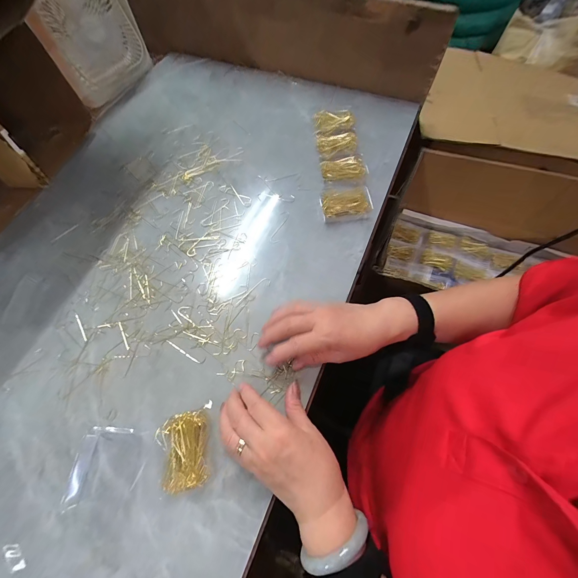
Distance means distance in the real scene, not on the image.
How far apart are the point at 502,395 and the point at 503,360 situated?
0.031 meters

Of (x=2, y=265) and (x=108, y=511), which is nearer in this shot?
(x=108, y=511)

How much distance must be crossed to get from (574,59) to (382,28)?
1.015 meters

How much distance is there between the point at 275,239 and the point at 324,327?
0.182 m

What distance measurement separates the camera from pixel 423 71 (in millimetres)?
554

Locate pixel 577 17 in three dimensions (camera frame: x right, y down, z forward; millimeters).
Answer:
(999, -939, 976)

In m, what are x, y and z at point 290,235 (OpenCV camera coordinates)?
(0.002, -0.084, 0.439)

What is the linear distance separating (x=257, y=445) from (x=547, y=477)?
0.689 feet

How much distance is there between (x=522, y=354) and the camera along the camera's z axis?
0.222 m

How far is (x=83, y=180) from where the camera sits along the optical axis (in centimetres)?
50.9

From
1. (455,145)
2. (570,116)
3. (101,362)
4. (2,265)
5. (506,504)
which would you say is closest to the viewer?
(506,504)

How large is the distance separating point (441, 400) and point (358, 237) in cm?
25.5

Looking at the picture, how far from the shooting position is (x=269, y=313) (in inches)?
14.88

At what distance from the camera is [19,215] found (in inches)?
18.69

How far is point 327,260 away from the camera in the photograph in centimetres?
41.6

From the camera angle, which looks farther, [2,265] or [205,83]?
[205,83]

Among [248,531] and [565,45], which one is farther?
[565,45]

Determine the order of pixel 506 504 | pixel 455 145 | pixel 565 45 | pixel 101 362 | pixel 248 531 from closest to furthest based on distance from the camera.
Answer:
pixel 506 504 → pixel 248 531 → pixel 101 362 → pixel 455 145 → pixel 565 45

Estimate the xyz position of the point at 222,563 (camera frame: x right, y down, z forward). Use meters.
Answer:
(-0.065, 0.266, 0.273)

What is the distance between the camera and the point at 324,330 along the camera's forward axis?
311 millimetres

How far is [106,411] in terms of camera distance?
333 millimetres

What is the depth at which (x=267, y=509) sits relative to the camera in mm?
292

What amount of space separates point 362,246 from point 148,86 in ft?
1.976
